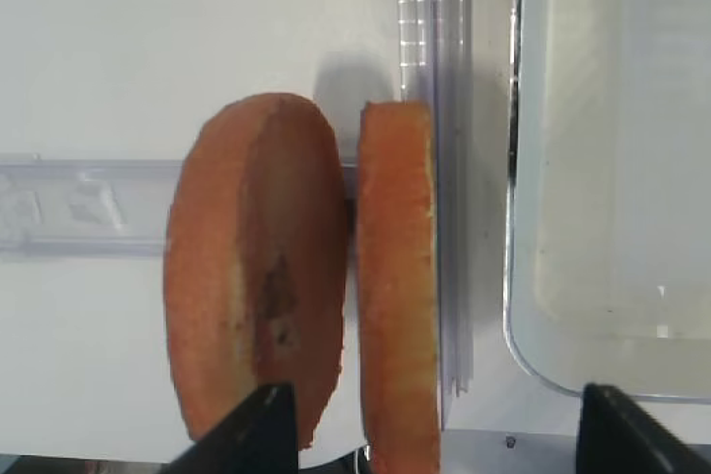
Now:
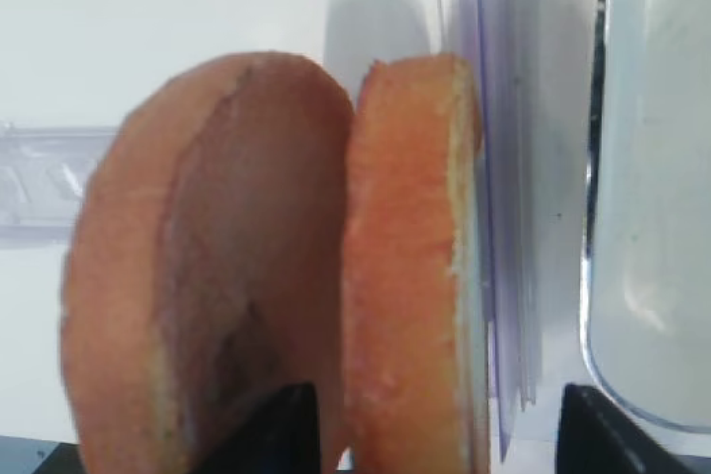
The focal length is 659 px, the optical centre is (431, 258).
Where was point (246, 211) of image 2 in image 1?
[281, 192]
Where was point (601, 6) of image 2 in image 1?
[514, 79]
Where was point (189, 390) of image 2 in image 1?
[250, 298]
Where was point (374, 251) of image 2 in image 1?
[380, 203]
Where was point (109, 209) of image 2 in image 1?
[204, 177]
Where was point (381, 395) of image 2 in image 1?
[384, 289]
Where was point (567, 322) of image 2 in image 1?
[491, 326]
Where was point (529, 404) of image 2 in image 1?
[462, 392]
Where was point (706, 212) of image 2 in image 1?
[591, 232]
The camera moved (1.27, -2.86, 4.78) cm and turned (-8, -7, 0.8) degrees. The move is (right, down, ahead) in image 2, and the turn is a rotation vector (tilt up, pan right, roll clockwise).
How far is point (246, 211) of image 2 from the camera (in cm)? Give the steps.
Match in image 1: (281, 192)
Lens distortion: small
With the camera's turn undone = (281, 192) rotated by (8, 7, -0.8) degrees = (360, 101)
Shift in x = 360 - 246 = 114 px
Pixels from centre = 360 - 431 = -71 px
Depth = (focal length * move right - pixels from centre * move ahead) / shift = (659 * 1.27 - (-71) * 4.78) / 114 = (836.93 - (-339.38)) / 114 = 1176.31 / 114 = 10.3 cm
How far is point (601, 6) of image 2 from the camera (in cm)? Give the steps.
Match in image 1: (514, 79)
Lens distortion: small
With the camera's turn undone = (514, 79) rotated by (8, 7, -0.8) degrees = (601, -32)
Shift in y = -32 - 6 = -38 px
Pixels from centre = -32 - 258 = -290 px
Depth = (focal length * move down - pixels from centre * move ahead) / shift = (659 * (-2.86) - (-290) * 4.78) / (-38) = (-1884.74 - (-1386.2)) / (-38) = -498.54 / (-38) = 13.1 cm
